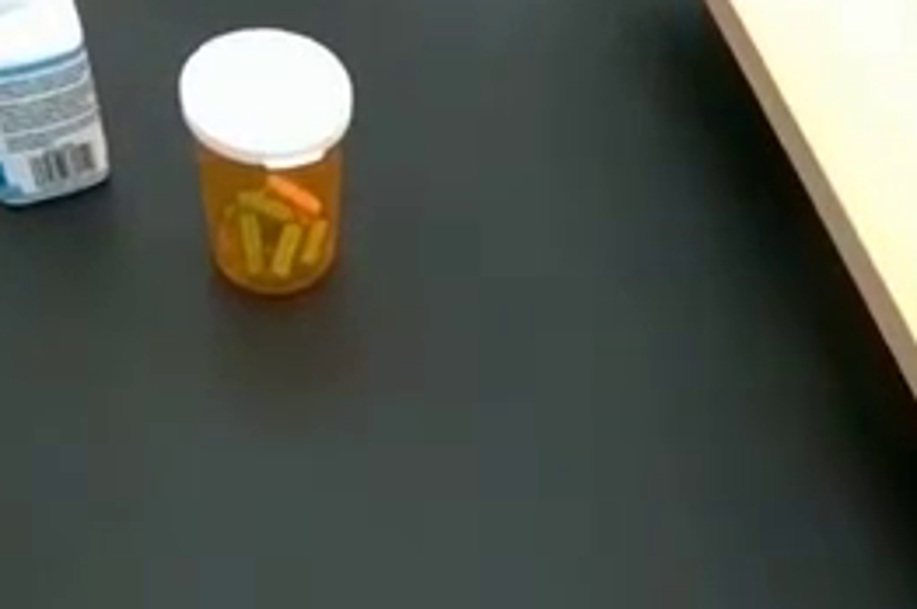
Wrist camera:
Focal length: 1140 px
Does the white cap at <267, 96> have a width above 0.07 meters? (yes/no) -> No.
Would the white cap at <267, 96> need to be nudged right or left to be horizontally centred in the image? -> Right.
